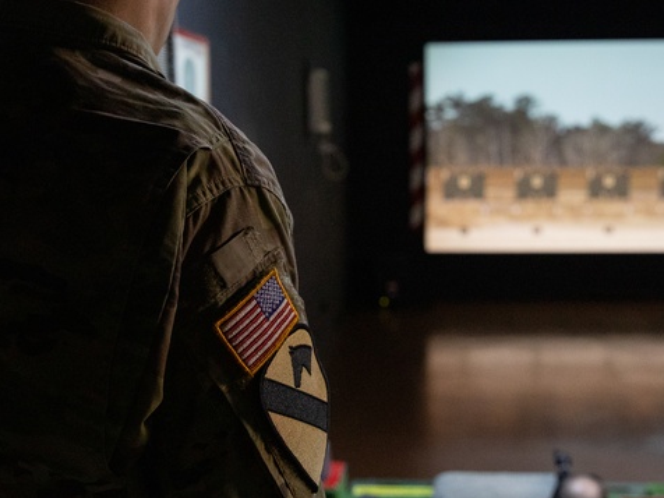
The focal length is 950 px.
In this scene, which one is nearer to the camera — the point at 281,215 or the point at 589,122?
the point at 281,215

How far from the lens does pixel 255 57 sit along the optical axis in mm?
3832

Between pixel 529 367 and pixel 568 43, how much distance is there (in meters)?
3.01

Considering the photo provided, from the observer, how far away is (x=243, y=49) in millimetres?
3591

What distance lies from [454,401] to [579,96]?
357 cm

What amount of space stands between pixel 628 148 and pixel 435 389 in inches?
138

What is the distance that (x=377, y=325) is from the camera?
6218mm

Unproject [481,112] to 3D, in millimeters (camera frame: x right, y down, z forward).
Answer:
(1144, -1043, 7160)

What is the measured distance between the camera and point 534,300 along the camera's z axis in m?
7.10

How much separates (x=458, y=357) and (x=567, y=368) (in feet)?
2.01

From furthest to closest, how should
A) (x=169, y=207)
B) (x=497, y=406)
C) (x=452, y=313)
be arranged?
(x=452, y=313) → (x=497, y=406) → (x=169, y=207)

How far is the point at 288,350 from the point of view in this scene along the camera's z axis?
0.72m

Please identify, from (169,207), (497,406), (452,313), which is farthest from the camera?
(452,313)

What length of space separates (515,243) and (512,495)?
4535mm

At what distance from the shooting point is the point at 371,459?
363cm

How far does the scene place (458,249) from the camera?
7187mm

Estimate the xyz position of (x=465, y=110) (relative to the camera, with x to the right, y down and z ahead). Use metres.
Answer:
(1.02, -1.05, 7.16)

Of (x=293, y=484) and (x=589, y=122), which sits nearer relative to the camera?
(x=293, y=484)

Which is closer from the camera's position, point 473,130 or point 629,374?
point 629,374

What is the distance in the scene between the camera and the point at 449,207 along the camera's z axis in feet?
23.9

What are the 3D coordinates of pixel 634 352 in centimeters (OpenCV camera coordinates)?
(171, 58, 537)

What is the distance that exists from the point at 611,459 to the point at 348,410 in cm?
118

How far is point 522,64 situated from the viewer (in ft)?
23.3
